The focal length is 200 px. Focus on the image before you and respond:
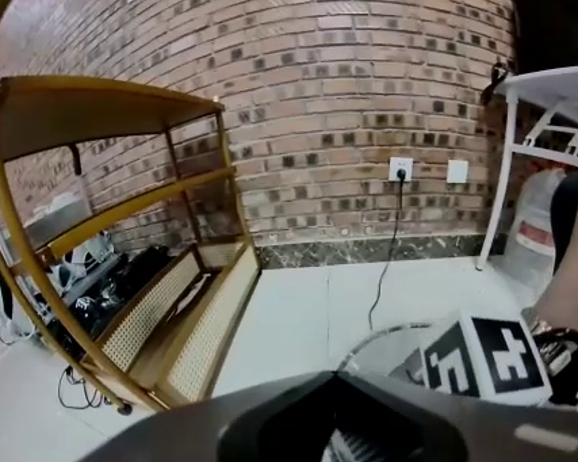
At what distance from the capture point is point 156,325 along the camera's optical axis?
604 mm

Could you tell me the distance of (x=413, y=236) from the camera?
754mm

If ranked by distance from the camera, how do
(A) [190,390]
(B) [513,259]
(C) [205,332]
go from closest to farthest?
(A) [190,390], (C) [205,332], (B) [513,259]

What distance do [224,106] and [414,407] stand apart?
833mm

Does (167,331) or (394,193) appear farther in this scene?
(394,193)

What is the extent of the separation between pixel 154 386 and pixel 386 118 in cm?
94.4

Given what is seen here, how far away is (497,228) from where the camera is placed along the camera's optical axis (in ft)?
2.116

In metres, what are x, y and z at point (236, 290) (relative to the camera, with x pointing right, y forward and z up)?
(-0.175, 0.644, -0.187)

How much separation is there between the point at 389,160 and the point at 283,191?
1.342 ft

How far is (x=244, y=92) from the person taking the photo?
0.692m

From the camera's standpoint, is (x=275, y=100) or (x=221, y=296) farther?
(x=275, y=100)

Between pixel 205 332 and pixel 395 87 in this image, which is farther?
pixel 395 87

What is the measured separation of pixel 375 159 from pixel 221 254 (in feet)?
2.372

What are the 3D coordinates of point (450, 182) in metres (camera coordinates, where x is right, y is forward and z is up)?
(0.614, 0.658, 0.222)

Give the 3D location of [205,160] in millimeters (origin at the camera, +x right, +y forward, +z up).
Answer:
(-332, 809, 282)

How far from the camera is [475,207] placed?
26.11 inches

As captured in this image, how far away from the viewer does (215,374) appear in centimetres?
45.6

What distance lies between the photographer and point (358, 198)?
76.1cm

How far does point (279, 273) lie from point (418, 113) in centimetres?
83.0

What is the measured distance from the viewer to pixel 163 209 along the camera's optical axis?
92.1cm

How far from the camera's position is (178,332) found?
0.591 meters

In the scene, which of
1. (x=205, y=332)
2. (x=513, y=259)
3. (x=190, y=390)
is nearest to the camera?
(x=190, y=390)

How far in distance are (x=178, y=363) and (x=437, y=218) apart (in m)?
0.981
